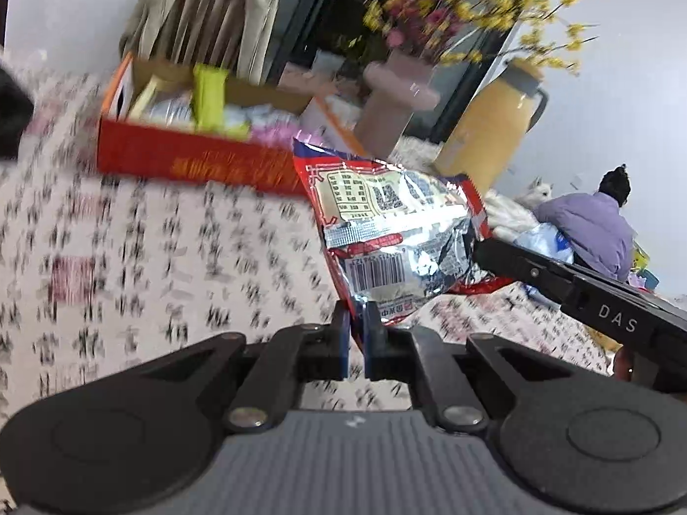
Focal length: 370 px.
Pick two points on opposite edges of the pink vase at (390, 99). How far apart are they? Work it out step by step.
Physical size ≈ 11.6 cm
Endpoints: (363, 74), (410, 118)
Size in the image = √((410 - 363)² + (118 - 74)²) = 64 px
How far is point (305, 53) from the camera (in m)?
3.43
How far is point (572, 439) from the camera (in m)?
0.05
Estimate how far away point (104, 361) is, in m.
0.19
